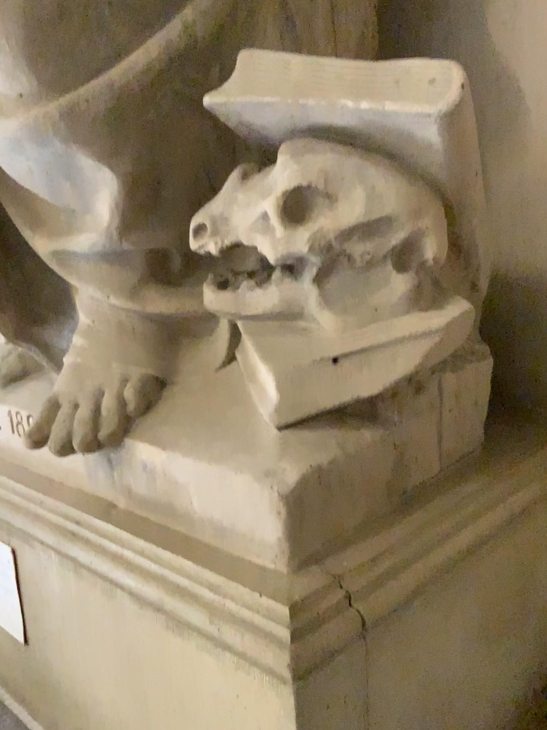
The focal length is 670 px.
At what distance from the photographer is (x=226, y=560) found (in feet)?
3.10

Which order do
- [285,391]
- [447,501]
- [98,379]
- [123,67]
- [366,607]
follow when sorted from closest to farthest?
[366,607]
[285,391]
[123,67]
[447,501]
[98,379]

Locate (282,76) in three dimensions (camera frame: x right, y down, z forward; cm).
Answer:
(1, -42, 96)

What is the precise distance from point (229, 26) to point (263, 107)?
0.33 m

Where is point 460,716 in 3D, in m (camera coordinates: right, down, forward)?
(0.31, 0.58, 1.12)

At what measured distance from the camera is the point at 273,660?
804 millimetres

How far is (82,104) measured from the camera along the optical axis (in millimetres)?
1020

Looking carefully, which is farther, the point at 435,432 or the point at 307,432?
the point at 435,432

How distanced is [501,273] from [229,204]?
31.2 inches

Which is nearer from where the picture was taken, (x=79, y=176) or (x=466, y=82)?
(x=79, y=176)

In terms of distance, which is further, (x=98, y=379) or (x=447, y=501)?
(x=98, y=379)

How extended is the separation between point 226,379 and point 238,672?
1.56 feet

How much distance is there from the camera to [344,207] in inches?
38.0

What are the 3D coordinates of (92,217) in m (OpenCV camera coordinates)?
(-0.31, -0.26, 1.16)

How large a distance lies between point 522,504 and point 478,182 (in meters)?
0.58

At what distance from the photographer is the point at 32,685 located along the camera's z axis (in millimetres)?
1370

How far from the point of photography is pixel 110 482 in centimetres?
119

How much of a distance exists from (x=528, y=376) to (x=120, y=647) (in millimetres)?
1048

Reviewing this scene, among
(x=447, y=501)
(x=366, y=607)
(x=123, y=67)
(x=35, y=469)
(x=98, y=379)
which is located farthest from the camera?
(x=35, y=469)

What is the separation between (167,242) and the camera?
3.99ft

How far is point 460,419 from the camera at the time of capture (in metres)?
1.23

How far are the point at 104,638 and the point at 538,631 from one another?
846 millimetres

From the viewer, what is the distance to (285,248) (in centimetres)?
98
